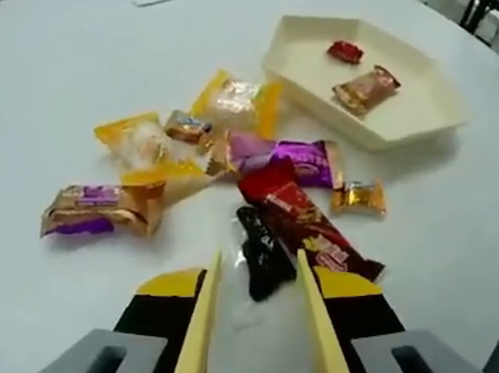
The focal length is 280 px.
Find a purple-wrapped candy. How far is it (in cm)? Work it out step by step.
Location: (239, 151)
Endpoints: (212, 153), (340, 166)
Apparent span = √((340 − 212)² + (166 − 153)²) = 129 px
Physical span ≈ 8.7 cm
Distance = focal length × physical span / apparent span = 280 × 8.7 / 129 = 18.9 cm
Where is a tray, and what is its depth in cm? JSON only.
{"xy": [427, 107], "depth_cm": 25.2}
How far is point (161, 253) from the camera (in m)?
0.14
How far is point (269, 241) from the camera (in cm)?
14.5
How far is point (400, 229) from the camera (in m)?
0.17
